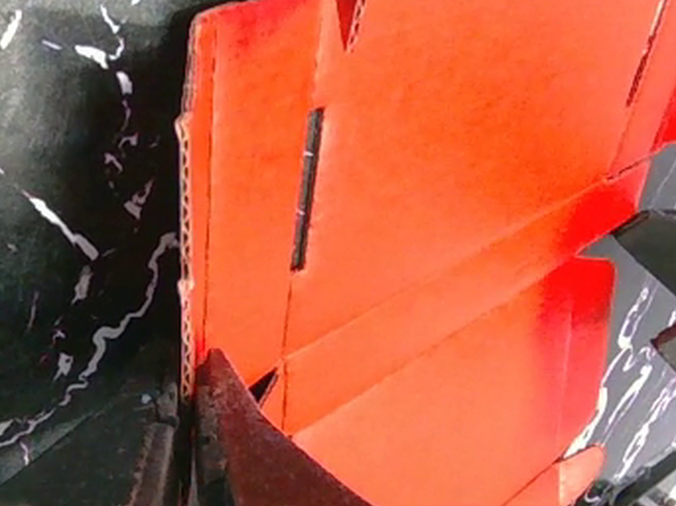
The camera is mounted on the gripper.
From the viewpoint of this photo, the card at 481,144 is 19.5 cm away.
The image puts the spot at 292,392 at a depth of 18.6 cm.
The spot at 623,20 lies at roughly 21.5 cm from the camera.
Comparing the spot at 371,52 with the spot at 659,215, the object at greater depth is the spot at 659,215.
